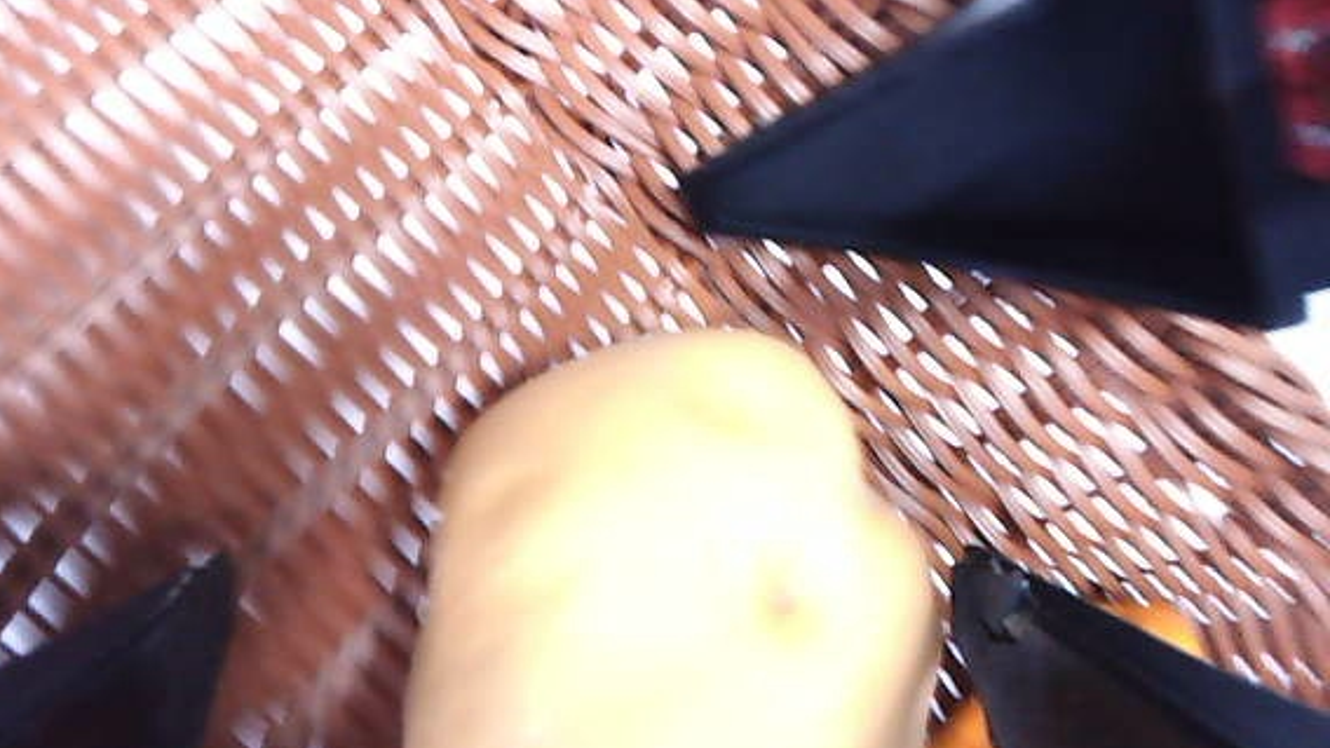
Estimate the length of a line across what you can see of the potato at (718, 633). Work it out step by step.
True span ≈ 5.0 cm
Edges: (423, 633), (937, 633)
Apparent span = 937 − 423 = 514 px
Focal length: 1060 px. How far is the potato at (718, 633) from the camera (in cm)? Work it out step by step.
Distance from the camera = focal length × true span ÷ apparent span = 1060 × 5.0 ÷ 514 = 10.3 cm
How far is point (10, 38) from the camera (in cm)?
13.2
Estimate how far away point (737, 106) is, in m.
0.15
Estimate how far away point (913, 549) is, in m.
0.11
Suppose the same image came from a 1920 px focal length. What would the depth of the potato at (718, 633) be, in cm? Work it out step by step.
Distance from the camera = focal length × true span ÷ apparent span = 1920 × 5.0 ÷ 514 = 18.7 cm
